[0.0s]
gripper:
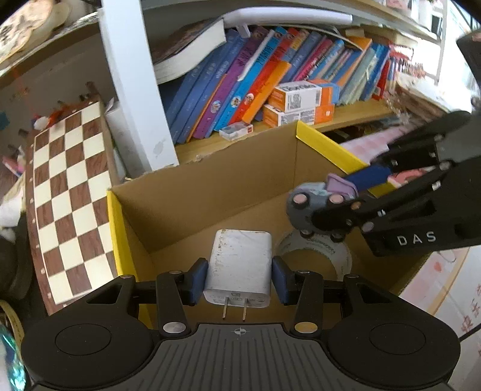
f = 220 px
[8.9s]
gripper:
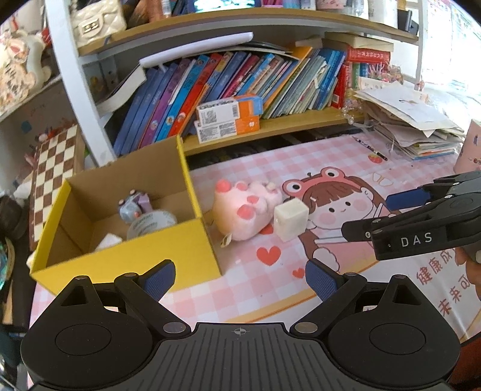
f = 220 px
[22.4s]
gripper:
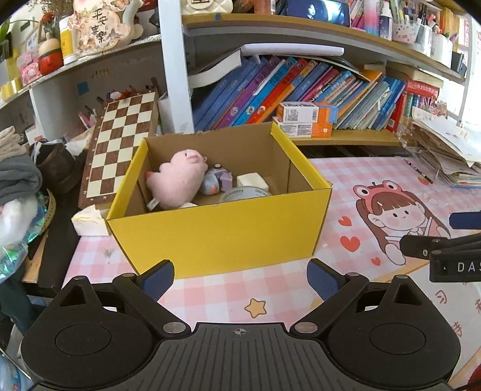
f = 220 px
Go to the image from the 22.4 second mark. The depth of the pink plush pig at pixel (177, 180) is 33.7 centimetres.
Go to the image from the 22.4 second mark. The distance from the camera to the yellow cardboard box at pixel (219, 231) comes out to 23.4 centimetres.
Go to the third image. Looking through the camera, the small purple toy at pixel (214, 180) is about 38.9 centimetres away.
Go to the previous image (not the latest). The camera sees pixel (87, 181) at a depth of 34.2 centimetres.
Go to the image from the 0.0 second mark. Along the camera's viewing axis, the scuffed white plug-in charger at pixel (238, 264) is 13.9 centimetres out.
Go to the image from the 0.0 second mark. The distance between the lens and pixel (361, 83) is 46.8 centimetres.
